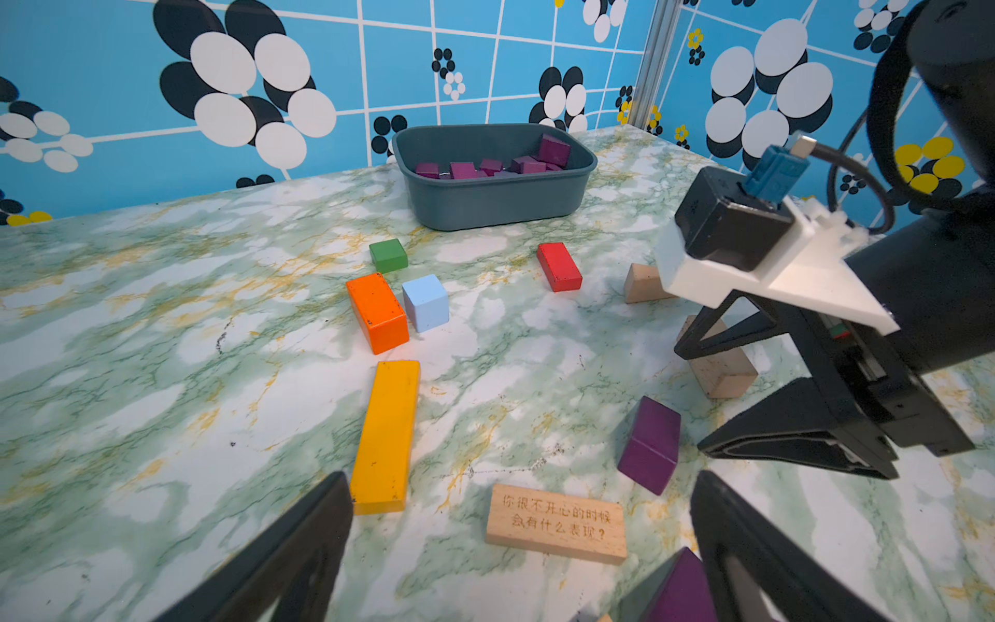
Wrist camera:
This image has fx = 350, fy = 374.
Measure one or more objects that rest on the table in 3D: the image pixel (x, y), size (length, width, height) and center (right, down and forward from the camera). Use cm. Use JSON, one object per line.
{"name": "orange block", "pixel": [383, 320], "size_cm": [5.8, 3.1, 3.0], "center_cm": [-9.9, 0.2, 29.3]}
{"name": "light blue cube", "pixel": [426, 301], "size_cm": [3.2, 3.1, 3.1], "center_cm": [-6.2, -0.5, 30.3]}

